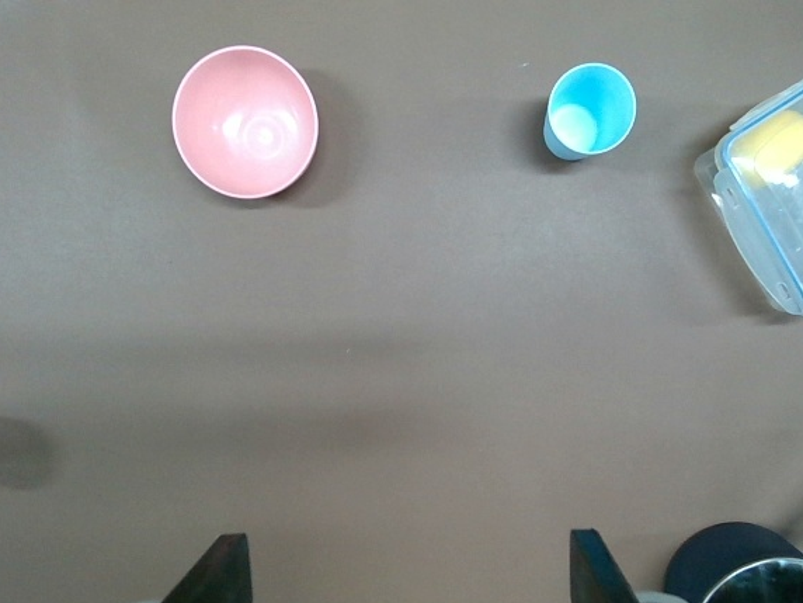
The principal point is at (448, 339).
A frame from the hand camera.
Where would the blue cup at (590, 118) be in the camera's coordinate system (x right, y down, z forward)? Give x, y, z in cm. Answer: (13.9, -21.7, 53.2)
